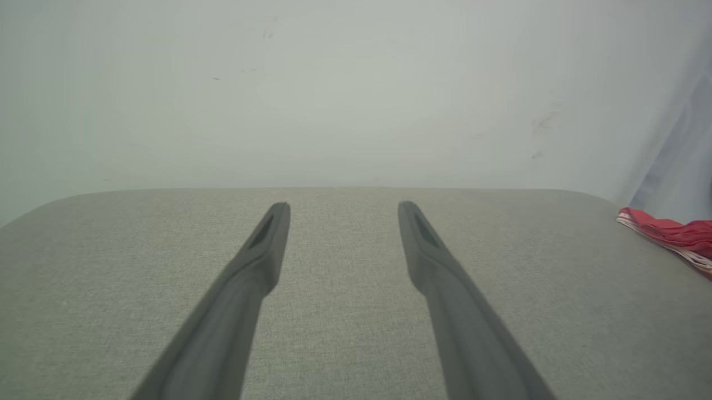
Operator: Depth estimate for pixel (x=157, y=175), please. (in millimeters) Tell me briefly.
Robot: Approximately 623 mm.
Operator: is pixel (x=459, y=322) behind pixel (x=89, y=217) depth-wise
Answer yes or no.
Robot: no
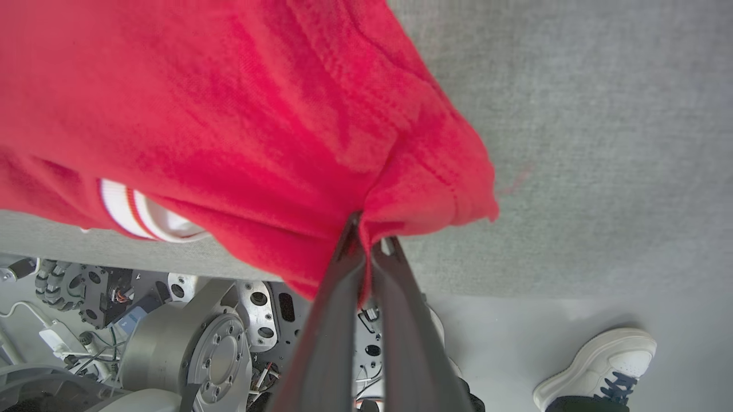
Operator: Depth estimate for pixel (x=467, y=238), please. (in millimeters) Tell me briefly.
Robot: Approximately 127 mm.
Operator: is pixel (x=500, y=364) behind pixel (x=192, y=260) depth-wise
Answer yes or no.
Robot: yes
